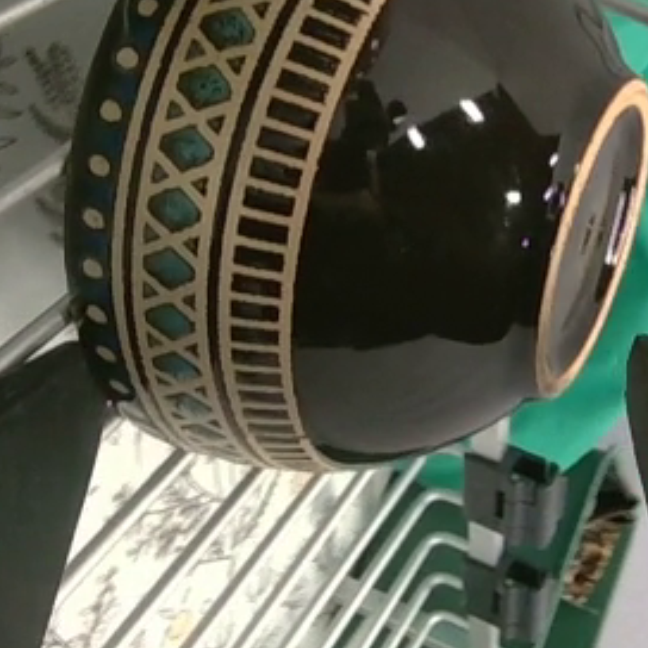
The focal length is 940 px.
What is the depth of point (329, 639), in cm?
37.9
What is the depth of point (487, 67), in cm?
12.1
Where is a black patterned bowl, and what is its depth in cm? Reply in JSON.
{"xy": [360, 165], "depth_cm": 11.6}
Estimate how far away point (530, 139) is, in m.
0.122
